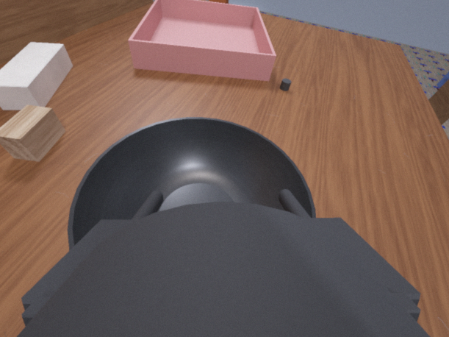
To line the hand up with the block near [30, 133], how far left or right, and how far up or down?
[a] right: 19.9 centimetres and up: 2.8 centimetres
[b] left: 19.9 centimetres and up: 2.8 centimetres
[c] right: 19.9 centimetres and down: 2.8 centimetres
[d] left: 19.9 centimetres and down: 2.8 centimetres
[b] left: 19.9 centimetres and up: 2.8 centimetres
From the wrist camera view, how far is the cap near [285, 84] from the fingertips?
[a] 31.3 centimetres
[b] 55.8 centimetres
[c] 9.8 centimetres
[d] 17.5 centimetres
[a] 31.3 centimetres
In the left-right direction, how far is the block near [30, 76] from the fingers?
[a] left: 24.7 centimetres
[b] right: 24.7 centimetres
[a] left: 24.7 centimetres
